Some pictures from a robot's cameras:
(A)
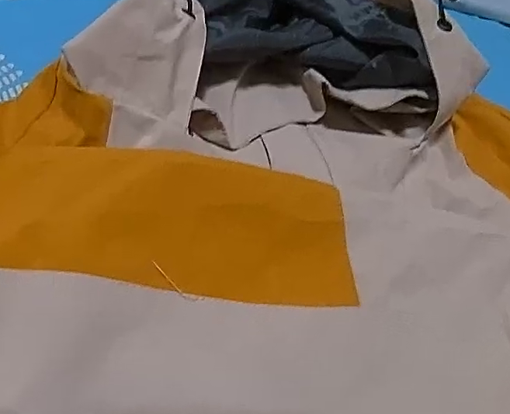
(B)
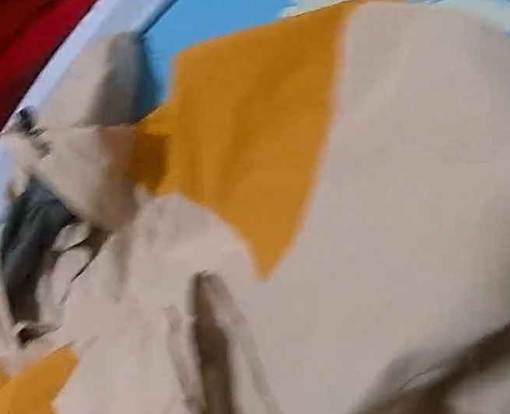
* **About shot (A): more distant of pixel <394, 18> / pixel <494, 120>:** pixel <494, 120>
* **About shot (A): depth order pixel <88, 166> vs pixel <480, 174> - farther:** pixel <480, 174>
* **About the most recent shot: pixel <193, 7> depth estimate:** 41.1cm
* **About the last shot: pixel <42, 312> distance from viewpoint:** 36.9cm
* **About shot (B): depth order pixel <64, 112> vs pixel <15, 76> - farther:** pixel <15, 76>
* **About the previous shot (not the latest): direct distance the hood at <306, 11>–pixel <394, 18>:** 5.8cm
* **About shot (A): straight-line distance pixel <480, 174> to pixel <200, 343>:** 21.1cm
